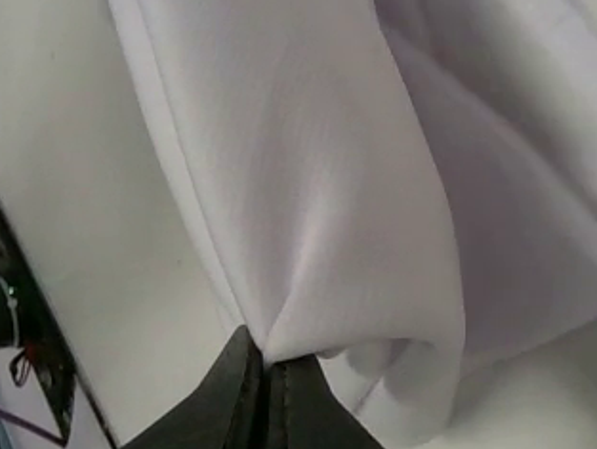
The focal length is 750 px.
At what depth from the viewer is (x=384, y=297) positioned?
5.31 inches

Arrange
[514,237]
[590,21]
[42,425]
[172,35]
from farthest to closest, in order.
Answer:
[42,425] > [514,237] > [590,21] > [172,35]

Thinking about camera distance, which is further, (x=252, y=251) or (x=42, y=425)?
(x=42, y=425)

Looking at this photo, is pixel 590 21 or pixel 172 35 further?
pixel 590 21

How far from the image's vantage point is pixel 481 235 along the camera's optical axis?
0.221m

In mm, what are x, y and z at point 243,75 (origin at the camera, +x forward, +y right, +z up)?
(153, -11, 30)

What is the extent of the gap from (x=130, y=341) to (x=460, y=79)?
33.0cm

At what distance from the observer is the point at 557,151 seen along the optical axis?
0.202 m

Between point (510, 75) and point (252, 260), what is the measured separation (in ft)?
0.372

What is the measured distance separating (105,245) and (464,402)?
0.310 m

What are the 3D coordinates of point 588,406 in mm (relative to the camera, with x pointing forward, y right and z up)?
(207, 82, -51)

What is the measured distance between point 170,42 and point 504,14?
0.101 meters

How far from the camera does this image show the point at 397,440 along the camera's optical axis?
0.861 ft

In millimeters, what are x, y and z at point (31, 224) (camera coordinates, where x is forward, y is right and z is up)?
(632, -225, 0)

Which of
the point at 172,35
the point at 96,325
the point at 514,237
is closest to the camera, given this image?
the point at 172,35

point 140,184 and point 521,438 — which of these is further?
point 140,184

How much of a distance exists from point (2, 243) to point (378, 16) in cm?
53.3

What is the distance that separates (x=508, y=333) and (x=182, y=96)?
12.5 cm

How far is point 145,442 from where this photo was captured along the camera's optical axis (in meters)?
0.086

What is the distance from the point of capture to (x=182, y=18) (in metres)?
0.158

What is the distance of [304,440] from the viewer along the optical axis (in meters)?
0.085

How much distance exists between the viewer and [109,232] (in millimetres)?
482

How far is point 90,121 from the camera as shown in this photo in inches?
18.69
